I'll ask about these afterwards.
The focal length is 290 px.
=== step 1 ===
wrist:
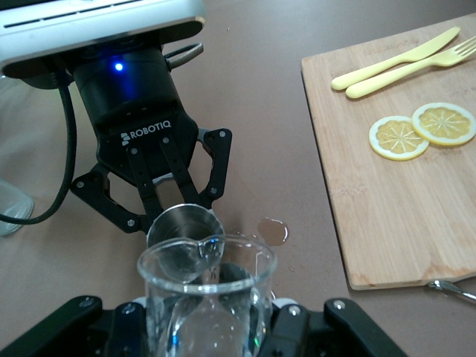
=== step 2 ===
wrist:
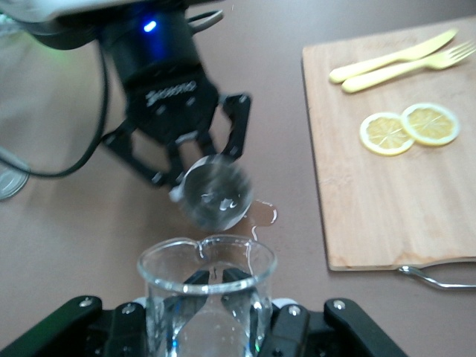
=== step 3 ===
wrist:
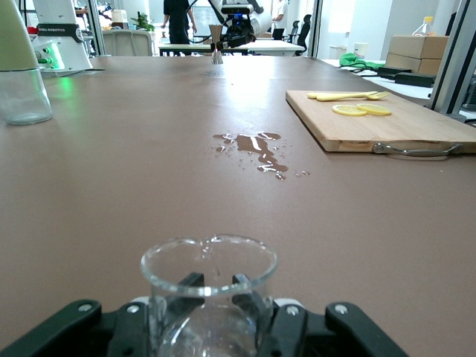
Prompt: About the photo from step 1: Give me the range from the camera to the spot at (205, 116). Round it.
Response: 45cm

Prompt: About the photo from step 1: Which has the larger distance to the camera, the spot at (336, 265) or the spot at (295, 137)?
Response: The spot at (295, 137)

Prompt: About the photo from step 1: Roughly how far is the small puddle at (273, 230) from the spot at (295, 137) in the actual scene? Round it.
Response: 13cm

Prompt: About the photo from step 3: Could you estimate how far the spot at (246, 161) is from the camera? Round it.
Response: 35cm

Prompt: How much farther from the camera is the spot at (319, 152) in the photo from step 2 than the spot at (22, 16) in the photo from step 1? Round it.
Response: 19cm

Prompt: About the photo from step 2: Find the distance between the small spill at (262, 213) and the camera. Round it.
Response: 33cm

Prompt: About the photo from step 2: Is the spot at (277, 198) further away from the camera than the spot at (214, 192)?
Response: Yes

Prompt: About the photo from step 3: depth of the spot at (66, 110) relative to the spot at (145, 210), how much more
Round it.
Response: 30cm

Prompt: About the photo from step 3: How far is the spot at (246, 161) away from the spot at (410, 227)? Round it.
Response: 18cm

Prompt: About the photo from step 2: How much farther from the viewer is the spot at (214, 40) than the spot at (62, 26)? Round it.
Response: 33cm

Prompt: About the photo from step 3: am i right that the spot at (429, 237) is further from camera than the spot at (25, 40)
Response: No

